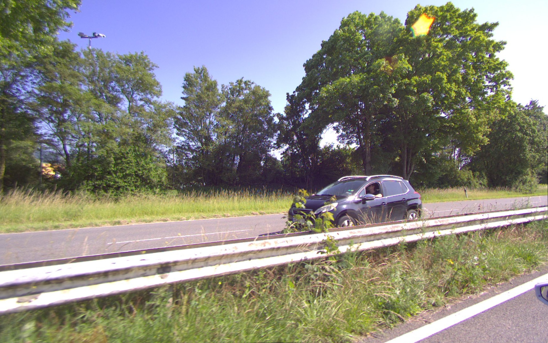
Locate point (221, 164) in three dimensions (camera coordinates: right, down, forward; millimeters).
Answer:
(-5227, -833, 26964)

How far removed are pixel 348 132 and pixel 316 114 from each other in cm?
1203

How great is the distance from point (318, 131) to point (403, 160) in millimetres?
8983

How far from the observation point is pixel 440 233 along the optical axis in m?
4.80

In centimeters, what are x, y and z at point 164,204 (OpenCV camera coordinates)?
(-533, 142, 1337)

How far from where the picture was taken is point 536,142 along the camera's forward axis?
3717 centimetres

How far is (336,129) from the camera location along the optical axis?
73.4ft

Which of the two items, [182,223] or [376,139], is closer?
[182,223]

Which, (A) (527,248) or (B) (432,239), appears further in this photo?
(A) (527,248)

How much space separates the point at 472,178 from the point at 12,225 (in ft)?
197

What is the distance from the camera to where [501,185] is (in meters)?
37.2

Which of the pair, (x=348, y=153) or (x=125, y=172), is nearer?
(x=125, y=172)

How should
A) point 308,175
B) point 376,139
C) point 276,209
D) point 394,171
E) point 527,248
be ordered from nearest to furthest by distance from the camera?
point 527,248
point 276,209
point 376,139
point 394,171
point 308,175

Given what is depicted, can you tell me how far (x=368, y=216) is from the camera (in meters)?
5.31

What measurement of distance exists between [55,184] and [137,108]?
810cm

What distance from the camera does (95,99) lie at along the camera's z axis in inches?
763

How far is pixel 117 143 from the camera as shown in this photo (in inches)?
900

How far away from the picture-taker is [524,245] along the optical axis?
516 centimetres

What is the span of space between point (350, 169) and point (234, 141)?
16.2 metres

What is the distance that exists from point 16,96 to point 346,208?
25.7 m

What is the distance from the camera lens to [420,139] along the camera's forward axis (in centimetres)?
2465

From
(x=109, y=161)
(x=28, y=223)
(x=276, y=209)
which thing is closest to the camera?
(x=28, y=223)

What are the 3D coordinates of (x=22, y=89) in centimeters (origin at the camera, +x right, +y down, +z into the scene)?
(-2064, -659, 2285)
